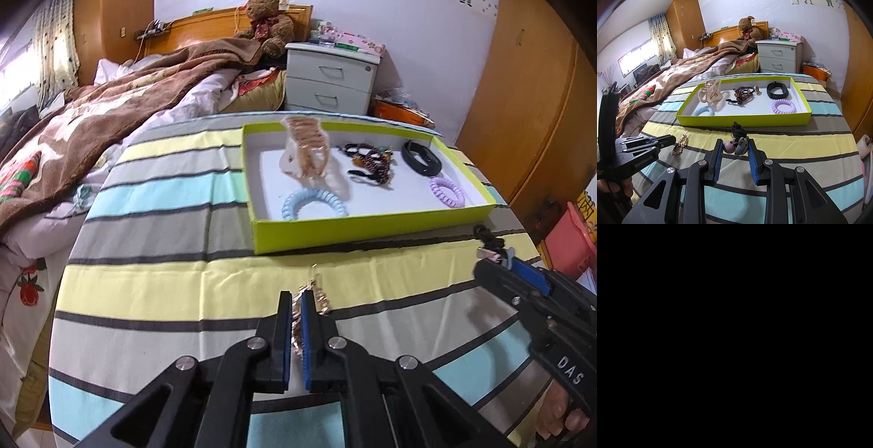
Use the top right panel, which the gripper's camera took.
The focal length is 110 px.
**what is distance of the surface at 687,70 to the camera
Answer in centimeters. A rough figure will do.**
About 89 centimeters from the camera.

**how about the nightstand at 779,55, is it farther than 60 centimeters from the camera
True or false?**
true

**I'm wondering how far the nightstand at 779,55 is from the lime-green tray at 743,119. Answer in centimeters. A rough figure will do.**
Close to 90 centimeters.

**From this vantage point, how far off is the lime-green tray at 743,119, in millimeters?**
The lime-green tray at 743,119 sits about 181 millimeters away.

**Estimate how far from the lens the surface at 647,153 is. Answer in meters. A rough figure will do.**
The depth is 0.10 meters.

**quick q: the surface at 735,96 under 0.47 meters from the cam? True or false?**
true

